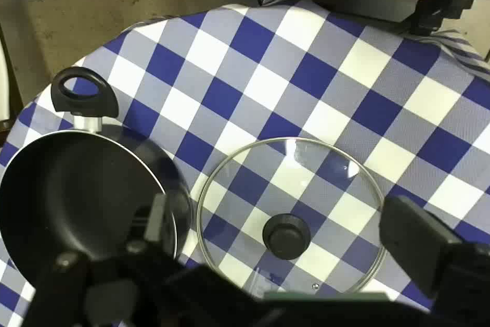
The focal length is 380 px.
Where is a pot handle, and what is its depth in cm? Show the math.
Pixel: (97, 105)
Endpoints: (55, 75), (106, 116)
Size in the image = sqrt((106 - 55)**2 + (116 - 75)**2) = 65 px
Actual size ~ 7.6 cm
Depth = focal length * actual size / size in the image = 380 * 7.6 / 65 = 44.4 cm
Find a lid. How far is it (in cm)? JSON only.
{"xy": [292, 197], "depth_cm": 50.5}
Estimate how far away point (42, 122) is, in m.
0.561
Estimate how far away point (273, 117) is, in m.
0.490
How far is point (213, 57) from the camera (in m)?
0.495
